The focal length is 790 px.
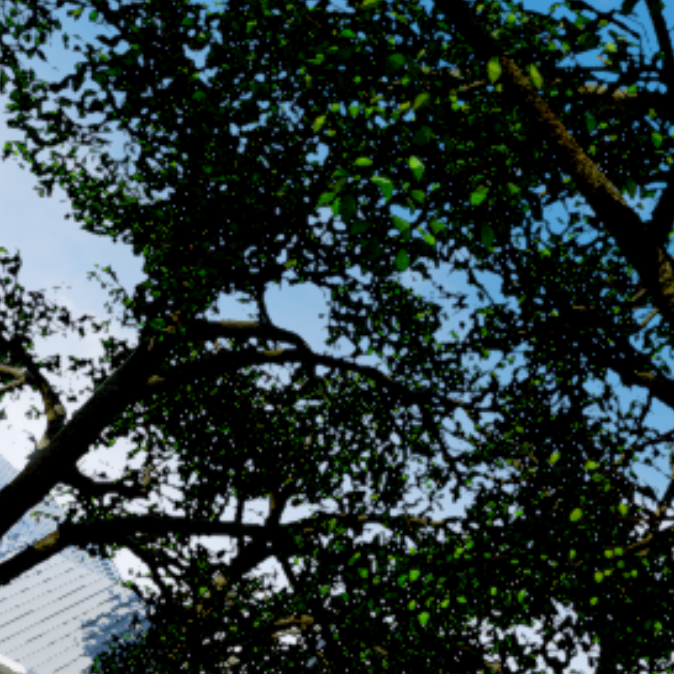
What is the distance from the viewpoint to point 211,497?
19773mm

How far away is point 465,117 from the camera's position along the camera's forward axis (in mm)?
10317

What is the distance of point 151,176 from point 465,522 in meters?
9.89

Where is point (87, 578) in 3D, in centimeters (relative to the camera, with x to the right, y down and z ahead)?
(-786, 806, 2678)

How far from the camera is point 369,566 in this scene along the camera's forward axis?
10494 millimetres

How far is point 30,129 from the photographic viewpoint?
13.3 meters

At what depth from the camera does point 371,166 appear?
7260 millimetres

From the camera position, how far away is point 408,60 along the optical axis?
8022 mm

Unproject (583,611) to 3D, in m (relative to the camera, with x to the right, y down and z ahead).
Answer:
(3.51, 3.90, 10.36)

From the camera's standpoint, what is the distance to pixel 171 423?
18.3 m

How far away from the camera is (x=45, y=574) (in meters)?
26.6

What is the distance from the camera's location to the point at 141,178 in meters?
10.9

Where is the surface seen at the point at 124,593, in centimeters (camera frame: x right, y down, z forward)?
(-666, 849, 2636)
